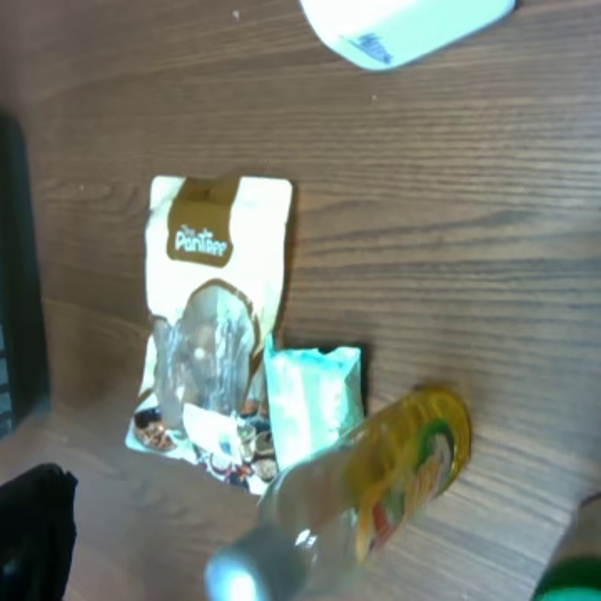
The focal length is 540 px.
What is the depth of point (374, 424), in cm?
26.6
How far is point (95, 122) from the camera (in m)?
0.476
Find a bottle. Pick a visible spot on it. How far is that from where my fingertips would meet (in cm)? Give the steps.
Where the fingertips would meet: at (357, 496), depth ≈ 9.5 cm
Bottle: at (348, 494), depth ≈ 22.4 cm
Forward = object depth - fingertip depth = 22.4 - 9.5 = 12.9 cm
Right of the fingertips ≈ -0.4 cm
Down from the fingertips ≈ 4.7 cm
Straight-line distance = sqrt(forward^2 + right^2 + down^2) = sqrt(12.9^2 + (-0.4)^2 + 4.7^2) = 13.7 cm
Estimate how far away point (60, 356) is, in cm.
57.3
